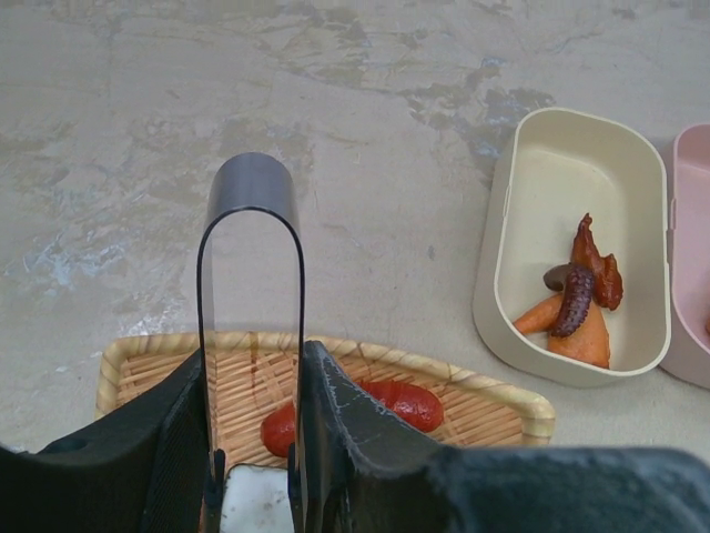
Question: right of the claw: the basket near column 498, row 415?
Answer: Yep.

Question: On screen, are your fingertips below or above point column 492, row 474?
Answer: Above.

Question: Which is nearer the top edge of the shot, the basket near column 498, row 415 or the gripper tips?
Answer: The gripper tips.

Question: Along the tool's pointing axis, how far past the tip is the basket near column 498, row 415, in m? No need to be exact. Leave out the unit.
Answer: 0.02

